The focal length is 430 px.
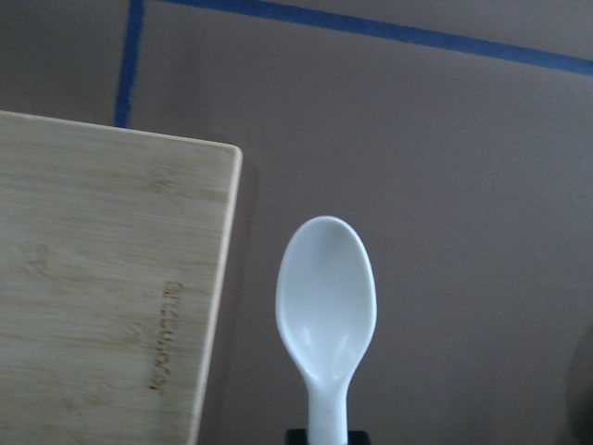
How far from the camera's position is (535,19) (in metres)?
0.29

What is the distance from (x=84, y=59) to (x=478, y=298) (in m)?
0.30

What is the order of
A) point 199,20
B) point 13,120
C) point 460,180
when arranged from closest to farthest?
point 13,120
point 199,20
point 460,180

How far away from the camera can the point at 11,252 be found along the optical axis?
0.25 m

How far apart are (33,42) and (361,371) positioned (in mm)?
292

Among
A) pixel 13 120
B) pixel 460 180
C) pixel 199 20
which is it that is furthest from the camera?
pixel 460 180

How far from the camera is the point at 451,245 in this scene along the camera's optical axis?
293 mm

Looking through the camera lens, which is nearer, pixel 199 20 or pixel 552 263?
pixel 199 20

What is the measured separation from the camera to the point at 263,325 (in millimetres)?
284

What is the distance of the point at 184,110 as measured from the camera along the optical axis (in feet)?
0.88

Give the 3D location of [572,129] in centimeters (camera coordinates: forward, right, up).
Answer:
(29.5, 18.9, 6.6)

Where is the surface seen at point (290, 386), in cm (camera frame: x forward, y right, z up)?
(28.9, -0.4, -10.8)

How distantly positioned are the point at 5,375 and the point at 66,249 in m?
0.09

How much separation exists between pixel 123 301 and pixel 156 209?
0.06 meters

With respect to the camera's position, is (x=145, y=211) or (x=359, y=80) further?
(x=359, y=80)

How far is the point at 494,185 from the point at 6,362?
12.94 inches

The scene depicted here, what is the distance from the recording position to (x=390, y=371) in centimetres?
29.6

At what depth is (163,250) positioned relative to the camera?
0.26 metres

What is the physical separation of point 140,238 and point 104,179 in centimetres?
4.0

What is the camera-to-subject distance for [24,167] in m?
0.25

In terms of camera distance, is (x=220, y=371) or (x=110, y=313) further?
(x=220, y=371)

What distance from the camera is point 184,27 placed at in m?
0.27

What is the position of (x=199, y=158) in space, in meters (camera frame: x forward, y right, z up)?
(0.256, -0.058, 0.039)
